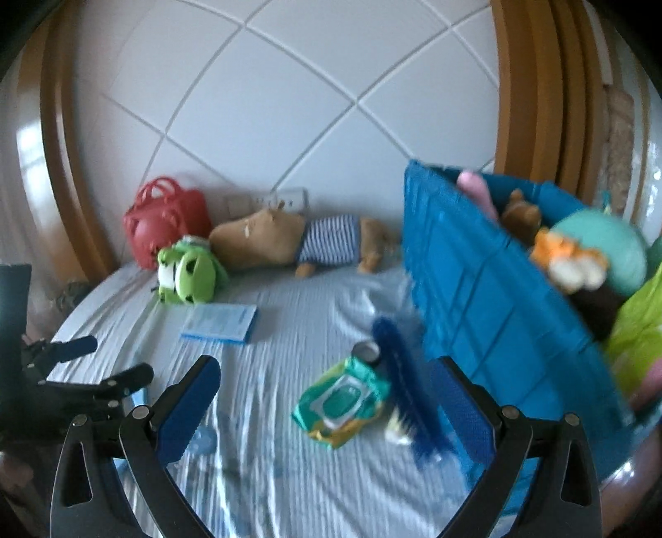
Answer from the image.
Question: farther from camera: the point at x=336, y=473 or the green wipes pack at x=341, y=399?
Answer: green wipes pack at x=341, y=399

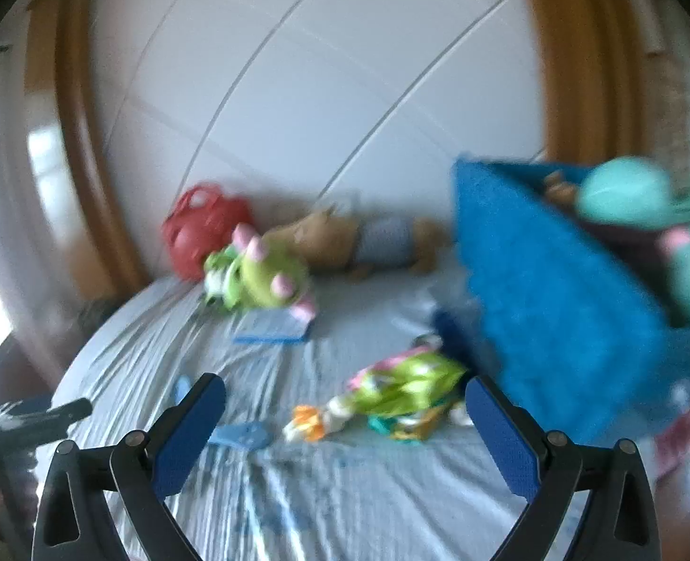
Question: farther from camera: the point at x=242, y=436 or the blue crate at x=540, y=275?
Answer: point at x=242, y=436

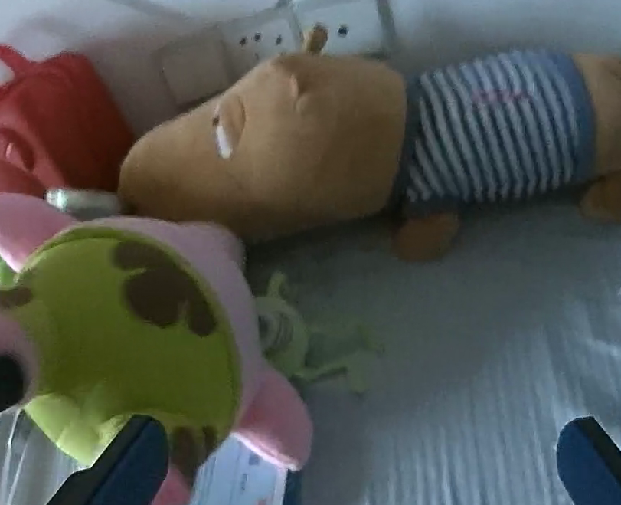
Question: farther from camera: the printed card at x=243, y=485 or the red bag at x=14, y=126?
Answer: red bag

